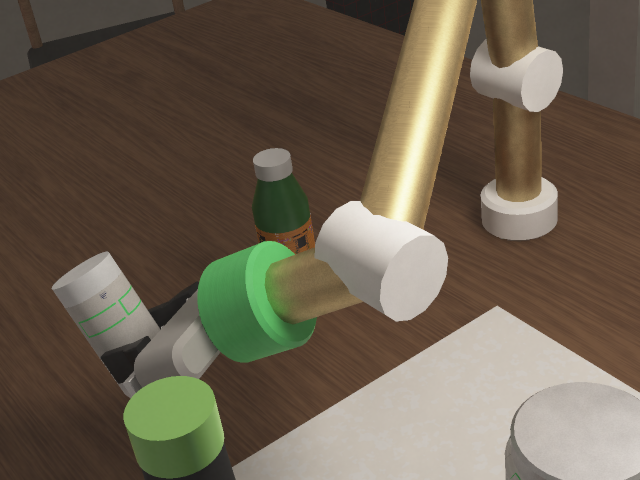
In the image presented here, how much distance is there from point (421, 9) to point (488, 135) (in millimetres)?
448

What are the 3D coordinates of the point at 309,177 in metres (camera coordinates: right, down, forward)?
(-0.011, -0.065, 1.041)

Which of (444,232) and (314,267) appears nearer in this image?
(314,267)

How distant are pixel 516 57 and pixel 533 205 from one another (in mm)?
140

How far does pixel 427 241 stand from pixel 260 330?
114 millimetres

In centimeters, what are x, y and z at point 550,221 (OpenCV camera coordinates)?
(20.5, -1.6, 89.3)

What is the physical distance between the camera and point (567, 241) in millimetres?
889

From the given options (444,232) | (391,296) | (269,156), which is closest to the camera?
(391,296)

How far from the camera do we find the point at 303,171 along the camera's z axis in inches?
41.46

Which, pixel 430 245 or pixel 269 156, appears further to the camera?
pixel 269 156

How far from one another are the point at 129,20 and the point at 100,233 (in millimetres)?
3152

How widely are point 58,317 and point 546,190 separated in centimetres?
45.0

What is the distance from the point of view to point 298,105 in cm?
118.5

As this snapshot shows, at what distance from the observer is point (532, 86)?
81.4 centimetres

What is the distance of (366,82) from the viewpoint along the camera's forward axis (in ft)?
3.98

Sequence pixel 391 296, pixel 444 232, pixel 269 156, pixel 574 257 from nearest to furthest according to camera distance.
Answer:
1. pixel 391 296
2. pixel 269 156
3. pixel 574 257
4. pixel 444 232

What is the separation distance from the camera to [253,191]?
103.2cm

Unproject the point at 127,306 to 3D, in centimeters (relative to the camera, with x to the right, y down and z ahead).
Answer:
(-12.7, 4.4, 66.1)

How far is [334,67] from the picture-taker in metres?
1.26

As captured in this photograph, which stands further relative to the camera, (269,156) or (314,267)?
(269,156)

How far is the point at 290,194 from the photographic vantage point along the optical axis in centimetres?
79.6

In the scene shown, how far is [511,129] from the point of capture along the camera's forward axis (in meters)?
0.85

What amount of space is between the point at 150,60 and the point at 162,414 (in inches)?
42.98
